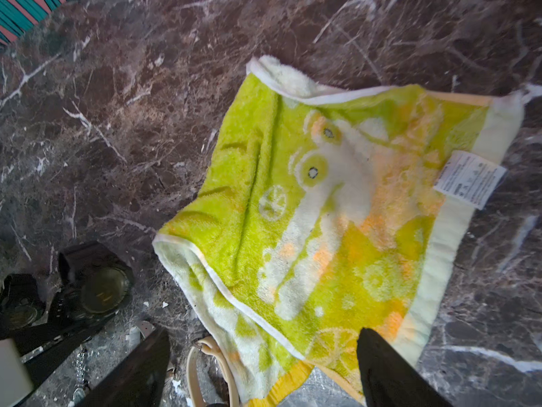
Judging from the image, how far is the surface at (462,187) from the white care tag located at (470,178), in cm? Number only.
0.8

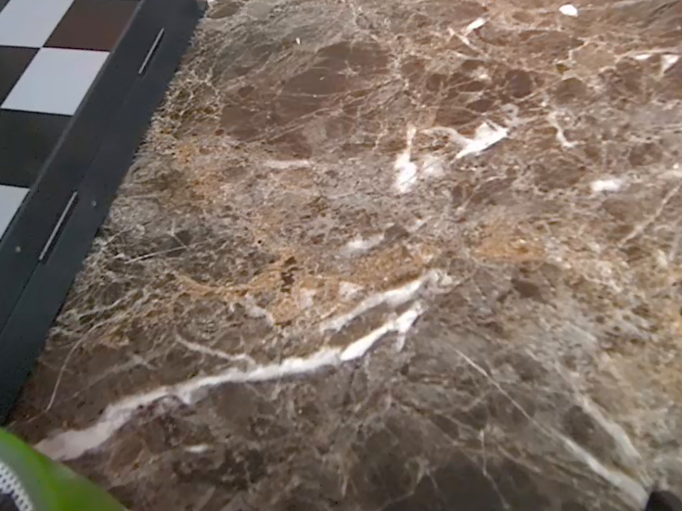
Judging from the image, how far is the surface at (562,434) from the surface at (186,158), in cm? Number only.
14.9

